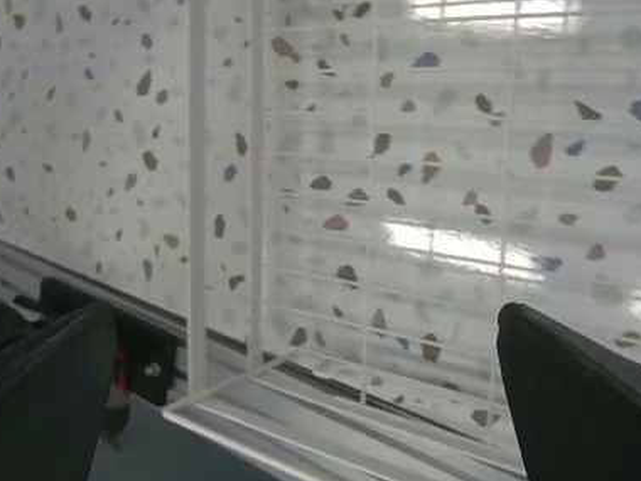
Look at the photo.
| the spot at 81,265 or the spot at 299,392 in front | the spot at 299,392 |
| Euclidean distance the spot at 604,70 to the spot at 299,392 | 0.305 m |
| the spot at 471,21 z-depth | 0.403 m |
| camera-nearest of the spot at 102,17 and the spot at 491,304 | the spot at 491,304 |
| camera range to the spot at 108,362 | 0.145 m |
